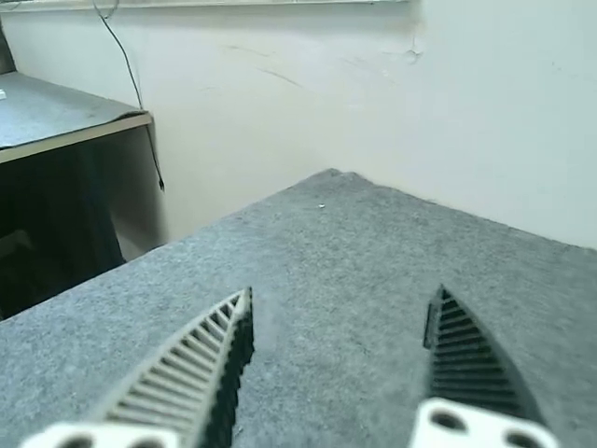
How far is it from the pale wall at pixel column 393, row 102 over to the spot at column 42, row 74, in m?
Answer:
1.495
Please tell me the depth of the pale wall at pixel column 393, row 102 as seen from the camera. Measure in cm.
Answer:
55.6
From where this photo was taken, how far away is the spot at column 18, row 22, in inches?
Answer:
59.8
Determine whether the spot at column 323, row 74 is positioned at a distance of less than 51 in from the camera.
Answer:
Yes
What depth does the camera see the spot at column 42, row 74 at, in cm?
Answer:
154.1
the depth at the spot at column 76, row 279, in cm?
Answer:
130.5
